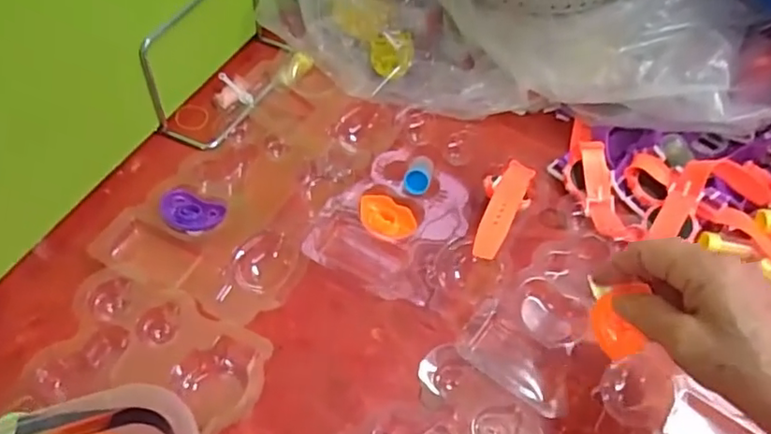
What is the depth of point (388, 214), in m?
0.44
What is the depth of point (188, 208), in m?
0.43
